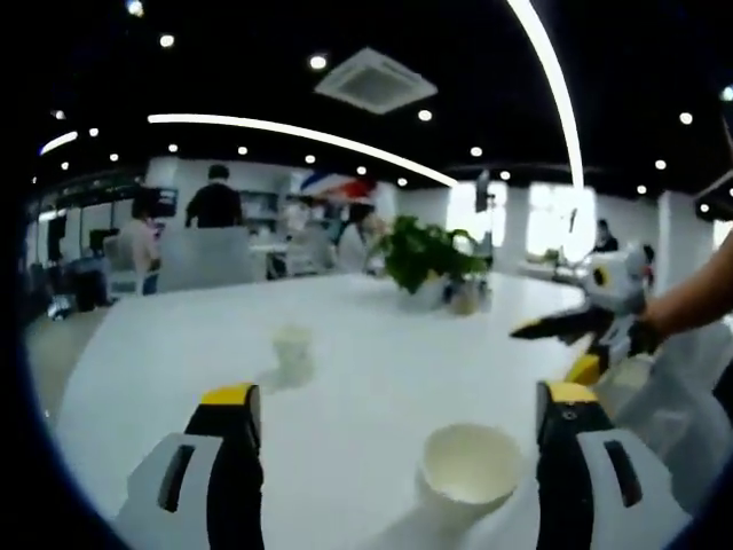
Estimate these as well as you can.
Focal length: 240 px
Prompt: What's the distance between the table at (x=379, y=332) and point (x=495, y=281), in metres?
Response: 1.135 m

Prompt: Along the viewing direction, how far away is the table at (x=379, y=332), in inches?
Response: 23.4 in

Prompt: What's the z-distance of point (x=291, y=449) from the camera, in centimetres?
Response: 21.8 cm

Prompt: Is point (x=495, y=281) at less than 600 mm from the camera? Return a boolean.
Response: false

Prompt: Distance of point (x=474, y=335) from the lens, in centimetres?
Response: 61.2 cm

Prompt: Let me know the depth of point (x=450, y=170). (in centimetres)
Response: 506.3 cm

